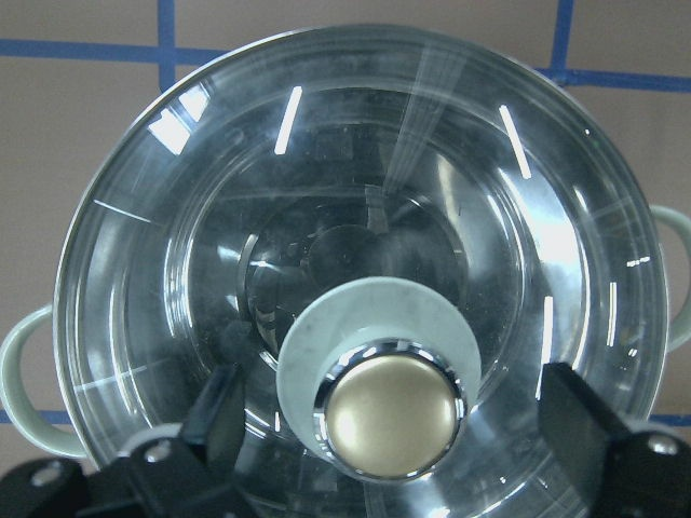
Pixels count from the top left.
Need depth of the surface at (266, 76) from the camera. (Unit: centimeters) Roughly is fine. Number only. 18
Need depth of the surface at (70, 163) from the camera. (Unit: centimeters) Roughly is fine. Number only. 31
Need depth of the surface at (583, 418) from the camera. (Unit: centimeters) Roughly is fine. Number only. 12
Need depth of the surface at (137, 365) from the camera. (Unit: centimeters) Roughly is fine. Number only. 20
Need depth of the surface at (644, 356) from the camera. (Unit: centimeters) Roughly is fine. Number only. 20
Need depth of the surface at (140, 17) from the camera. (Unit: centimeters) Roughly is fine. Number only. 30
